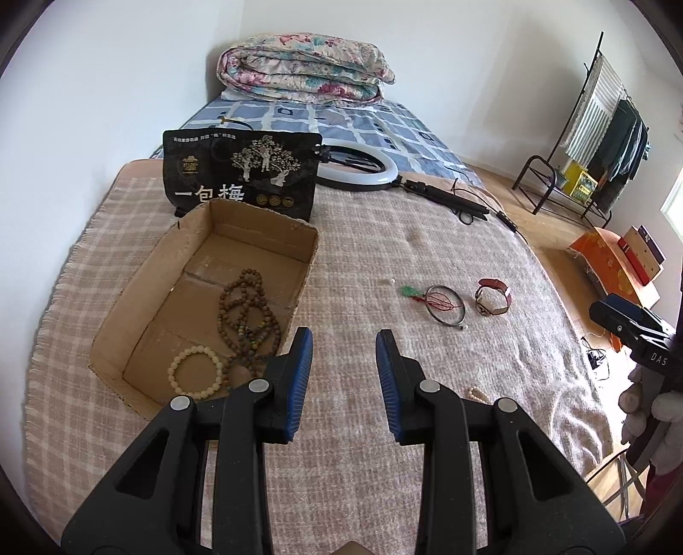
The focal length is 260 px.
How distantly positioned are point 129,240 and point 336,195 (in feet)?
1.237

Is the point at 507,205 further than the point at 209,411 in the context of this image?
Yes

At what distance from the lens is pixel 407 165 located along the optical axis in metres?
0.697

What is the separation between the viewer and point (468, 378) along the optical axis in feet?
0.946

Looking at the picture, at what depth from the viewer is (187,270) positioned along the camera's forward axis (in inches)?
11.67

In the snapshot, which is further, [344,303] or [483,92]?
[483,92]

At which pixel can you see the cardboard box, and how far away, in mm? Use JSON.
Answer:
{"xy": [141, 298], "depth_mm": 225}

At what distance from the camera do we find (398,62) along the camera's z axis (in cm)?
118.9

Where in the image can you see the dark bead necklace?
(248, 315)

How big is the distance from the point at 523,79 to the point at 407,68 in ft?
3.123

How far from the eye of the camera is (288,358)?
91mm

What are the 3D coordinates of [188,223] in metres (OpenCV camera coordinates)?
(-0.195, -0.058, 0.291)

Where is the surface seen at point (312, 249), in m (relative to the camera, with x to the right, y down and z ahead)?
(-0.038, -0.025, 0.332)

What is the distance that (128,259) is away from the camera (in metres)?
0.289

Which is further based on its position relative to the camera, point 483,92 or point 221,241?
point 483,92

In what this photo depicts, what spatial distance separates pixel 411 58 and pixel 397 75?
6.04 inches

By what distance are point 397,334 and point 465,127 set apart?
6.085 ft

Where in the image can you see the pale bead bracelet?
(197, 372)

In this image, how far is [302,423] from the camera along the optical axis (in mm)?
225

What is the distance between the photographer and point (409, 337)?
0.311 meters
